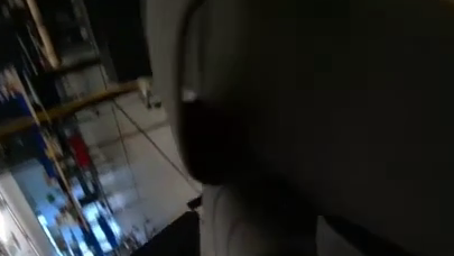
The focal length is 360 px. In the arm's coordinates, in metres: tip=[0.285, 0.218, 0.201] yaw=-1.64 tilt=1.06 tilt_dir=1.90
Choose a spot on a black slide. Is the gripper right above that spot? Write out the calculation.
Black slide: at (371, 110)
Going straight down, the gripper lands at: (342, 191)
Gap right in the image ≈ -0.001 m
Gap up in the image ≈ 0.029 m
Image right, in the arm's axes = (cos(yaw), sin(yaw)) = (cos(-1.64), sin(-1.64)) = (-0.069, -0.998)
Image up, in the arm's axes = (-sin(yaw), cos(yaw)) = (0.998, -0.069)
Move = gap right · image right + gap up · image up = -0.001 · (-0.069, -0.998) + 0.029 · (0.998, -0.069) = (0.029, -0.001) m
Goal = tip + move = (0.285, 0.218) + (0.029, -0.001) = (0.314, 0.217) m
Length of the move = √(0.029² + (-0.001)²) = 0.029 m
Lined up (within 0.02 m)? 0.029 ≥ 0.02, so no
